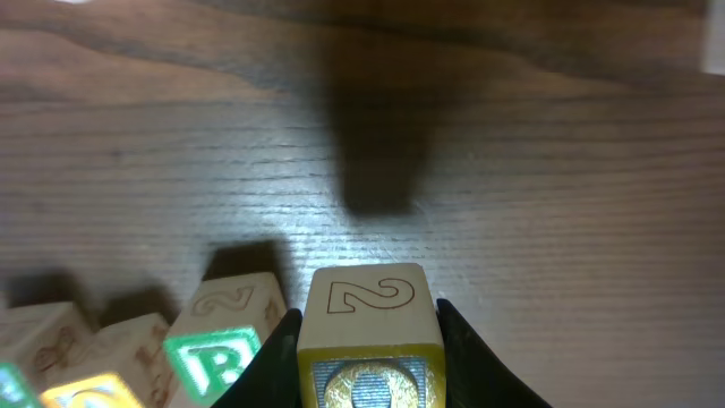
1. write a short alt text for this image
lettered toy blocks on a dark wooden surface, with one block between black gripper fingers.
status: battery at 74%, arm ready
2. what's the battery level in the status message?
74%
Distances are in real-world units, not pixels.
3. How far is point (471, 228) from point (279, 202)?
approx. 0.068 m
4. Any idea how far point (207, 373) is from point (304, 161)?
approx. 0.075 m
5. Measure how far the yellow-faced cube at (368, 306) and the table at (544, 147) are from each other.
approx. 0.081 m
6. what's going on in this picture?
a view looking down at a wood-grain surface shows a block with a number on top between two dark fingers, with a few more colourful blocks at the lower left.
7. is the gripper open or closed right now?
it looks closed around a block, with a black finger on each side of it.
